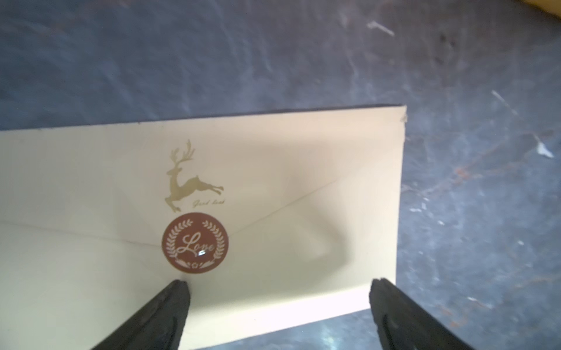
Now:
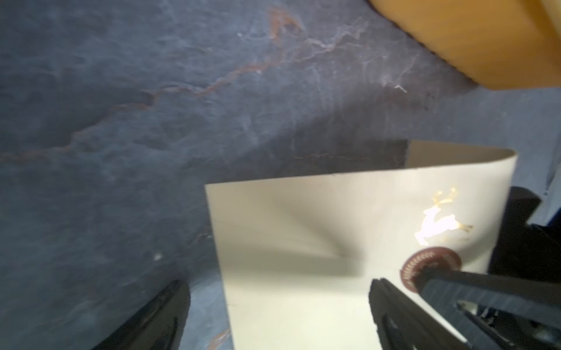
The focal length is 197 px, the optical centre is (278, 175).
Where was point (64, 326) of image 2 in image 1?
out of view
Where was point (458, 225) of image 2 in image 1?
moved
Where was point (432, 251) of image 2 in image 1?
moved
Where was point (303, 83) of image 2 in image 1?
[195, 19]
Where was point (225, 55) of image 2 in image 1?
out of view
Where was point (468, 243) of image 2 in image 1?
moved
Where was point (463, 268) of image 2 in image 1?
moved
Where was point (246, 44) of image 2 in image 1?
out of view
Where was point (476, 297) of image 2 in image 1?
moved
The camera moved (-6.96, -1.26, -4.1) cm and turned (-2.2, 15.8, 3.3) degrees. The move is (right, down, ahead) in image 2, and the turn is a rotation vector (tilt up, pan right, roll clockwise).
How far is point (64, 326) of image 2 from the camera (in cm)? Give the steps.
Same point in image 1: out of view, so can't triangulate
Depth ~ 7.8 cm
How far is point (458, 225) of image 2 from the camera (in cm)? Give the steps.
Same point in image 1: it moved, so can't triangulate
Depth ~ 10.2 cm
